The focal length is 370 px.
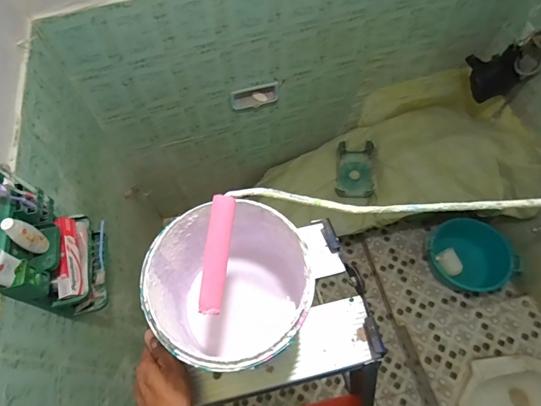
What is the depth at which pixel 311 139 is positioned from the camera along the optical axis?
2302 millimetres

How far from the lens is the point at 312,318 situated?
505mm

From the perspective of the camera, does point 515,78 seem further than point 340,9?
Yes

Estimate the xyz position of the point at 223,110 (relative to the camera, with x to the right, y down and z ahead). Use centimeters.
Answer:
(-23.6, -46.0, 181.9)

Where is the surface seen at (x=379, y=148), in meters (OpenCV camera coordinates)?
(0.629, -0.319, 2.168)

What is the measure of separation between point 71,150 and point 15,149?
35.4 centimetres

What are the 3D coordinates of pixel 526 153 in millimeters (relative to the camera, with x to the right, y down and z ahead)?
(1279, -250, 1910)

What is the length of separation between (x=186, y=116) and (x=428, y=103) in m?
1.511

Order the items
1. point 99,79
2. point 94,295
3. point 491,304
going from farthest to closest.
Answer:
1. point 491,304
2. point 99,79
3. point 94,295

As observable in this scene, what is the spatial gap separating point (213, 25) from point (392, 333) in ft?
6.418

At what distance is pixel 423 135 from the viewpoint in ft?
6.946

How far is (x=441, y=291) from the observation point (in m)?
2.274

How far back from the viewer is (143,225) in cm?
193.3

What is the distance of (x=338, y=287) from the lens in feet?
7.771

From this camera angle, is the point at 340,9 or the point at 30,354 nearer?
the point at 30,354

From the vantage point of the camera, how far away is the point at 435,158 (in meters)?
2.093

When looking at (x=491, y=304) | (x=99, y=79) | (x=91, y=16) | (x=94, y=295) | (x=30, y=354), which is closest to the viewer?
(x=30, y=354)

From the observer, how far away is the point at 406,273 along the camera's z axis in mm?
2338

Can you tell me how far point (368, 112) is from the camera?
221.4cm

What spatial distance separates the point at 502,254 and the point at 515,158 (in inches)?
22.98

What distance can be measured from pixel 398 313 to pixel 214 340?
196.4 cm

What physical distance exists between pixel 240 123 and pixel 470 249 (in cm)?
150.6
